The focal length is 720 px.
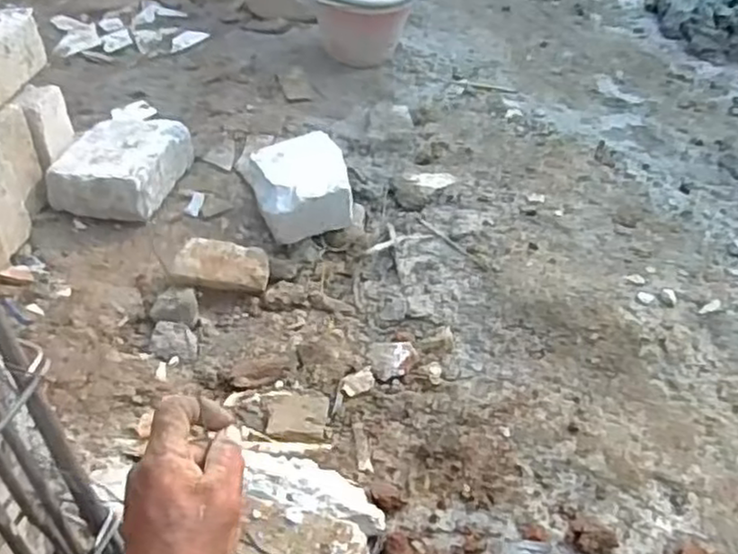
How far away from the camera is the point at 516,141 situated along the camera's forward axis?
151.1 centimetres

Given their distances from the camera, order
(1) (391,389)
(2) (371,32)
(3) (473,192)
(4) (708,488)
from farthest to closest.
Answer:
1. (2) (371,32)
2. (3) (473,192)
3. (1) (391,389)
4. (4) (708,488)

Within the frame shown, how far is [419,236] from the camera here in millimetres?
1327

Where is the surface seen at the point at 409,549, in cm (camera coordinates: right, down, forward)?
(4.9, 33.0, 87.9)

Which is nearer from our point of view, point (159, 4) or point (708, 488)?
point (708, 488)

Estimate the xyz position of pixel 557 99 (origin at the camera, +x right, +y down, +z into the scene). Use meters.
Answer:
(0.479, -0.451, 1.859)

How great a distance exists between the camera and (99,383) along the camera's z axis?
3.403 feet

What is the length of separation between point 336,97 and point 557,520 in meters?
1.179

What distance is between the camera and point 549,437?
0.987 meters

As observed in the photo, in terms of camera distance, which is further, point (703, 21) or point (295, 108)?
point (703, 21)

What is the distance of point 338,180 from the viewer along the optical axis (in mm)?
1332

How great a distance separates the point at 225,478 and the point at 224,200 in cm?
108.4

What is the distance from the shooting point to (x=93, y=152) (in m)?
1.373

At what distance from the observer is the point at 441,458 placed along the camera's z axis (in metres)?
1.007

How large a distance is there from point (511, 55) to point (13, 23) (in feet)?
4.353

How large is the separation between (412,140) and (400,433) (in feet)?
2.371

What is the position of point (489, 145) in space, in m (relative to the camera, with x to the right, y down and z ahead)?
(0.249, -0.273, 1.513)

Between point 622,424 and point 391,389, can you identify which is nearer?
point 622,424

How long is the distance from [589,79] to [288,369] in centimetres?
126.1

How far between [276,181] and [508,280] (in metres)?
0.454

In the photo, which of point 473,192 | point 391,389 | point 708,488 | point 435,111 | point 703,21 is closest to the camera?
point 708,488

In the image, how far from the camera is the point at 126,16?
7.145 ft

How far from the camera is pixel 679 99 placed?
183.5 cm
